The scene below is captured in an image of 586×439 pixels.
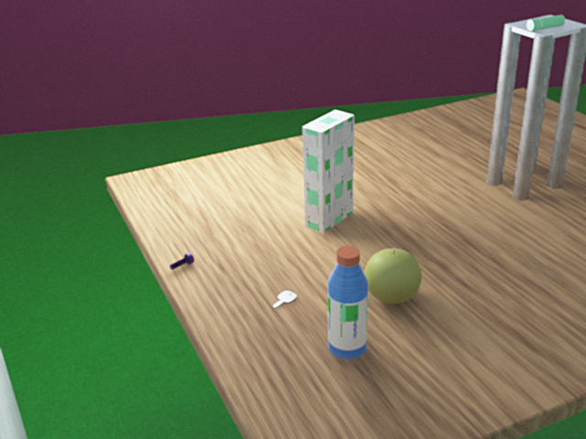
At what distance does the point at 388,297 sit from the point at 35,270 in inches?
72.72

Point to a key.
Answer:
[286,298]

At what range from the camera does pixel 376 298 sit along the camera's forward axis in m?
1.077

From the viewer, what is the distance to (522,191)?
4.409ft

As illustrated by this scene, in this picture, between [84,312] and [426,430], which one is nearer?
[426,430]

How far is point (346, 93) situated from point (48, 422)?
242.6 centimetres

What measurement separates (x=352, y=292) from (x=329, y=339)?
0.321ft

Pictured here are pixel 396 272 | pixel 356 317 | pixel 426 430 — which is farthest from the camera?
pixel 396 272

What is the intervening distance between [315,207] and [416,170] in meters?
0.312

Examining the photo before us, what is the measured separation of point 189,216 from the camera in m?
1.341

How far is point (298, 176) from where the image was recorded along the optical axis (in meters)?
1.470

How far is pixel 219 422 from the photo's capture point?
75.56 inches

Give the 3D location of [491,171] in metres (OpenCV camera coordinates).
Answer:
(0.379, -0.092, 1.398)

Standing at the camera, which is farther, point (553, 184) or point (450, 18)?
point (450, 18)

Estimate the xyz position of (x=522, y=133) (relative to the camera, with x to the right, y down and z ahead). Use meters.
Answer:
(0.408, -0.152, 1.299)

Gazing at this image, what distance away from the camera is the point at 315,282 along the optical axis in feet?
3.759

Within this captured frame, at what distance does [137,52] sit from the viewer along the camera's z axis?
355.8cm

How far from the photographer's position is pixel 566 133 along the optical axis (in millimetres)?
1331

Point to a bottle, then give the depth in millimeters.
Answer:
[347, 305], 943 millimeters
